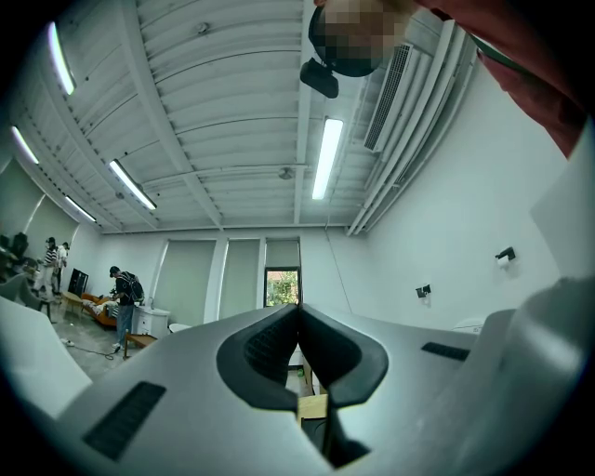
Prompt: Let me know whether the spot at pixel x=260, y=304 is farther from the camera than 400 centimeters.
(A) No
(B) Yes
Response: A

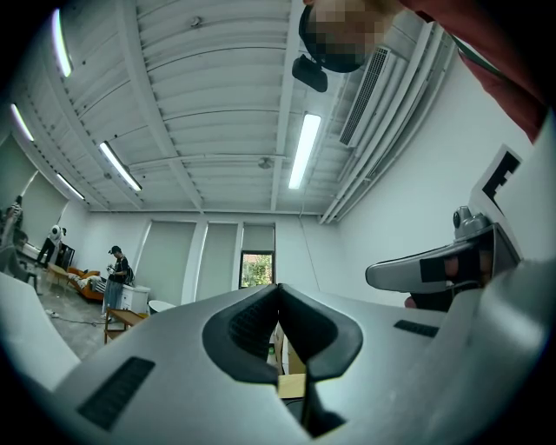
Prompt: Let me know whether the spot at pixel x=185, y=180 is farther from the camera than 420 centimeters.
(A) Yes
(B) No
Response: B

